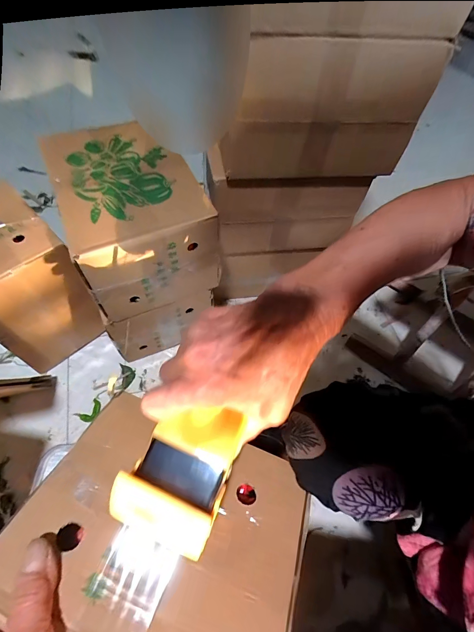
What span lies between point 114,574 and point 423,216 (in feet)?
1.18

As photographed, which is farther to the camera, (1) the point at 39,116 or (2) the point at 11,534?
(1) the point at 39,116

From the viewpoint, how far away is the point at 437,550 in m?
0.33

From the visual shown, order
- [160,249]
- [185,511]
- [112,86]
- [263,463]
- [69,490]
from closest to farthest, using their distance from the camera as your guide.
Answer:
[185,511] → [69,490] → [263,463] → [160,249] → [112,86]

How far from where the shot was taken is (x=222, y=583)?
0.746ft

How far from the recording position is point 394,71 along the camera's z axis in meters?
0.41

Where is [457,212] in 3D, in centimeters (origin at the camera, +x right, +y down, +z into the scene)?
(18.6, -8.7, 26.6)

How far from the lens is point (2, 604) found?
20.2cm

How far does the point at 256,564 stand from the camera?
0.788ft

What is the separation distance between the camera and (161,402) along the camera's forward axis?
21.3 centimetres

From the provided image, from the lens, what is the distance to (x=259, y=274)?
79.6 centimetres

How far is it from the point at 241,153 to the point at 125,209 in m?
0.20

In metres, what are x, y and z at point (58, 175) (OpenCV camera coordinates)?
(-0.293, -0.232, 0.519)

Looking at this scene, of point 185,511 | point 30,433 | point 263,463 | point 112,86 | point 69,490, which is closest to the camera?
point 185,511

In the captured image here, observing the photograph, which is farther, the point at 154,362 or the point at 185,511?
the point at 154,362

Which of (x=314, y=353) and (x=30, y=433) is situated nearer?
(x=314, y=353)

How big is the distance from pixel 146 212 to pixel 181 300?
19.1 centimetres

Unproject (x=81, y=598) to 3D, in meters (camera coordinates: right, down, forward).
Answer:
(-0.104, 0.188, 0.211)

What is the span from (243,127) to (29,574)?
519mm

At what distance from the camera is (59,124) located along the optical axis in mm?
1288

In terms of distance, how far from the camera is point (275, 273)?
0.80 m

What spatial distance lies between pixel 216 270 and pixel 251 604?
1.578 ft

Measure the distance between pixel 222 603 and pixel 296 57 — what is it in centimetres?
58.0
